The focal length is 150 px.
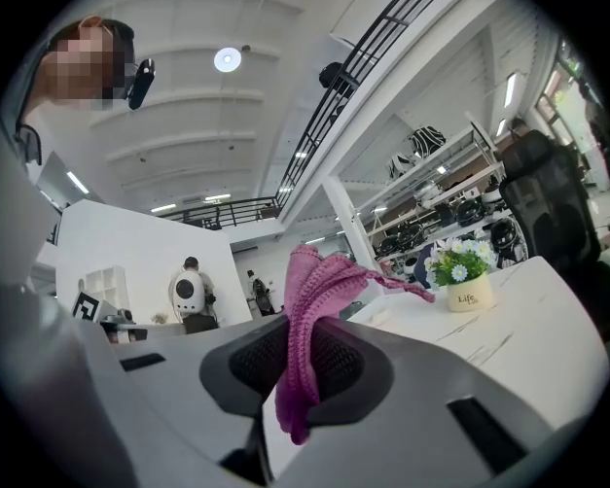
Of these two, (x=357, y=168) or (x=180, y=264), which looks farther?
(x=357, y=168)

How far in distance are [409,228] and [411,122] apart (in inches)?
69.24

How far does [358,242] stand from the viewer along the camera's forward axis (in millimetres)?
2231

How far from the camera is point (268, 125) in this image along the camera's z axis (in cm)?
405.3

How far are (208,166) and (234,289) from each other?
5.678 meters

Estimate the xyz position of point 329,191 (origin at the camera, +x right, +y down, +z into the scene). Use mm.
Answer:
(433, -938, 2494)

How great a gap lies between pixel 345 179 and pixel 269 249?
3.604m

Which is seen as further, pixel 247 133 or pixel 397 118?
pixel 247 133

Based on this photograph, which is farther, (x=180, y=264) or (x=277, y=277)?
(x=277, y=277)

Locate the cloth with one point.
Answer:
[318, 279]

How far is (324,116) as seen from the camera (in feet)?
8.392

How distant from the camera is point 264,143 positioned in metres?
4.620

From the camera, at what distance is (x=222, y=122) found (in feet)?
12.436

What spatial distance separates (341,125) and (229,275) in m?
2.884

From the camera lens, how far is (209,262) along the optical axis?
6.988 feet

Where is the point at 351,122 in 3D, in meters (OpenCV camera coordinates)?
(0.666, -1.698, 1.665)

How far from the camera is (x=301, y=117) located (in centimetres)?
462.6

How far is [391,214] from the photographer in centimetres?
664.7
